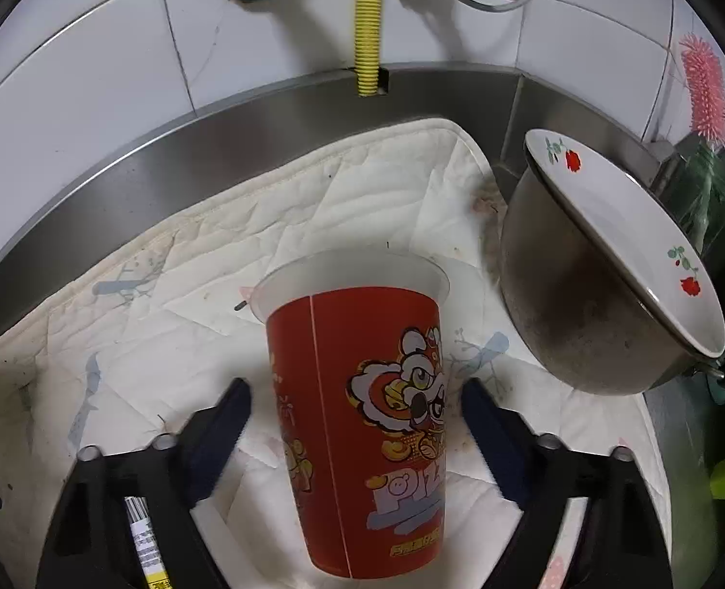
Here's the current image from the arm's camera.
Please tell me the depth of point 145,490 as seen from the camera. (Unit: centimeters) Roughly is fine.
5 cm

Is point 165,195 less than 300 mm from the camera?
Yes

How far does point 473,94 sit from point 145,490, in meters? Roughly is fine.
0.32 m

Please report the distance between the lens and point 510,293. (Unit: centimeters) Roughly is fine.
17 cm

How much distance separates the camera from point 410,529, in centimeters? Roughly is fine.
7 cm

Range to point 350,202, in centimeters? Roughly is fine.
21 cm

